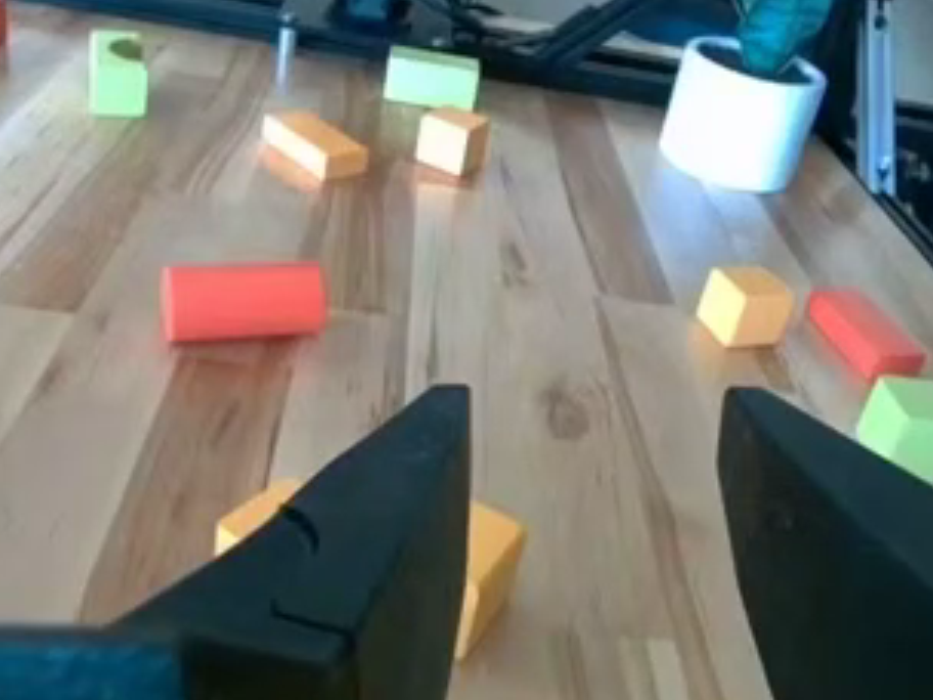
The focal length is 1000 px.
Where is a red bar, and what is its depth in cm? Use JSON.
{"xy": [225, 302], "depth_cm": 38.9}
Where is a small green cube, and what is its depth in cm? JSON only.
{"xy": [118, 96], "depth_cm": 56.8}
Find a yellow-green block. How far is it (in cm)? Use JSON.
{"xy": [916, 425], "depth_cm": 39.7}
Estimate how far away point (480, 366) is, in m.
0.423
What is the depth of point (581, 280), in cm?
50.7
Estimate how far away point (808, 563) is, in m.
0.084
